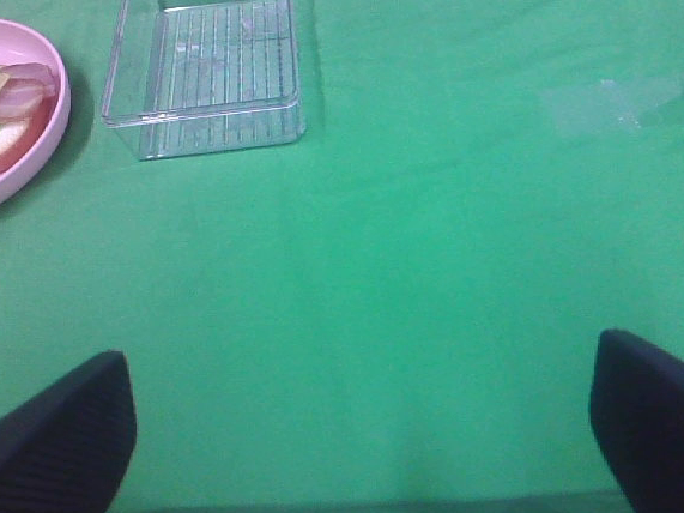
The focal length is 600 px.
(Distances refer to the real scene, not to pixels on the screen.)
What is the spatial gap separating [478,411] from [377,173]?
169 mm

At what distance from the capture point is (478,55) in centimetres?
45.4

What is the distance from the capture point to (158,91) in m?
0.458

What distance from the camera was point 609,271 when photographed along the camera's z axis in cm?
35.3

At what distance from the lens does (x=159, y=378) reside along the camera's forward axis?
1.124ft

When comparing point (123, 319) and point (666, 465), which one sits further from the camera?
point (123, 319)

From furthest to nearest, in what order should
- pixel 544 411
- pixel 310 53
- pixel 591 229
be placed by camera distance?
pixel 310 53, pixel 591 229, pixel 544 411

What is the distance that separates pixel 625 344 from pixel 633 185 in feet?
1.023

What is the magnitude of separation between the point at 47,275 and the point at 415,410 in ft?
0.793

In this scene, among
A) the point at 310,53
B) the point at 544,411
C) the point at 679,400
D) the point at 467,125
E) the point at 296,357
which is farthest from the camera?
the point at 310,53

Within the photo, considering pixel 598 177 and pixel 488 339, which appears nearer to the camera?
pixel 488 339

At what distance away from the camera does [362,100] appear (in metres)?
0.440

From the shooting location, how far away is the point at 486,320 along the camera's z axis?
34.4 centimetres

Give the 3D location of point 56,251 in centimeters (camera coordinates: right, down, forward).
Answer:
(-18.3, -0.4, 39.1)

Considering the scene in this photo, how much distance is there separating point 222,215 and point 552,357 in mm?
221

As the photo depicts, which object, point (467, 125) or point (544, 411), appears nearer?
point (544, 411)

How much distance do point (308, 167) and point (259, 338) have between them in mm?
127

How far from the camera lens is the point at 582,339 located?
1.094ft

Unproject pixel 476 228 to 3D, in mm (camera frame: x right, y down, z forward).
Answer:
(84, -18, 375)

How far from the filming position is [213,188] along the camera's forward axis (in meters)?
0.407

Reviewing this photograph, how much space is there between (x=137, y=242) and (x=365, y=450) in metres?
0.196

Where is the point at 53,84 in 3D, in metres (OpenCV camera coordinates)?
(-0.210, -0.125, 0.437)

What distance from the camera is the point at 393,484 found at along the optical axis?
305mm
